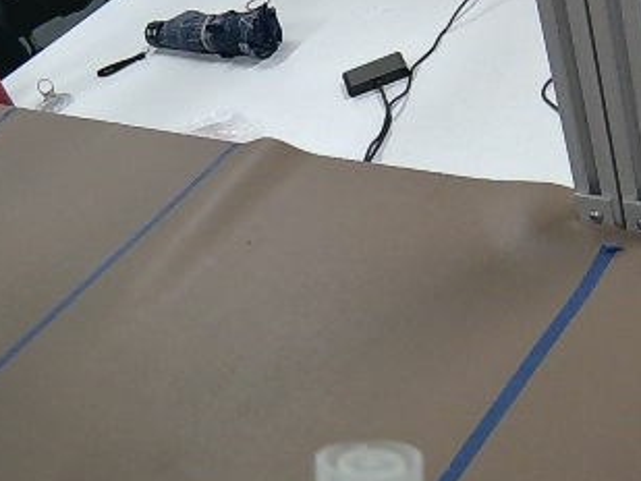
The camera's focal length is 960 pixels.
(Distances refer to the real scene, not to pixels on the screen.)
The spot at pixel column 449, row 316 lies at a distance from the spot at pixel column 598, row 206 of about 12.0 centimetres.
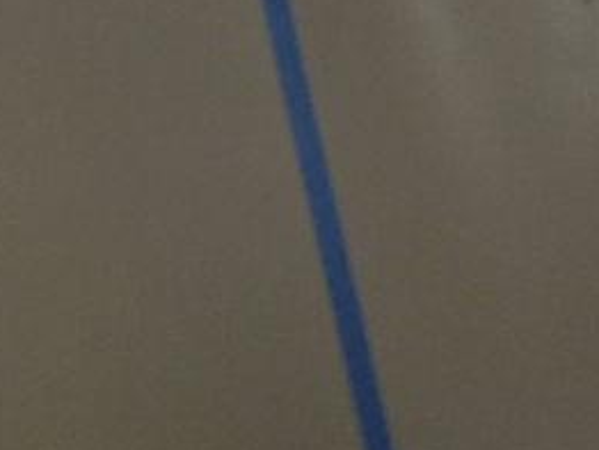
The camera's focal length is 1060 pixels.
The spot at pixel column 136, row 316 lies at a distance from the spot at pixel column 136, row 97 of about 8.0 centimetres.
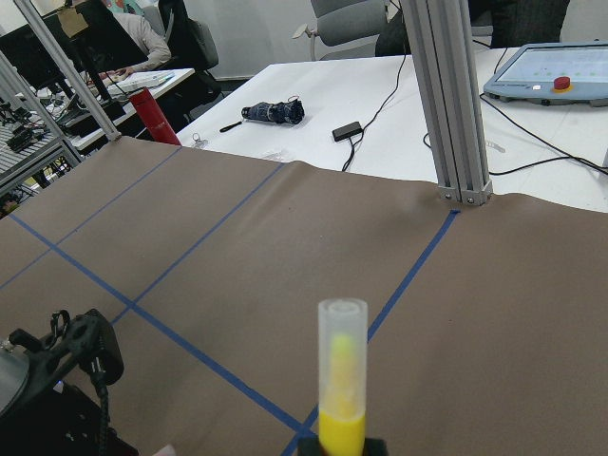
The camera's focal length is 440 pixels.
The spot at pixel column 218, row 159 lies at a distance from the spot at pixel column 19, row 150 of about 136.1 centimetres.
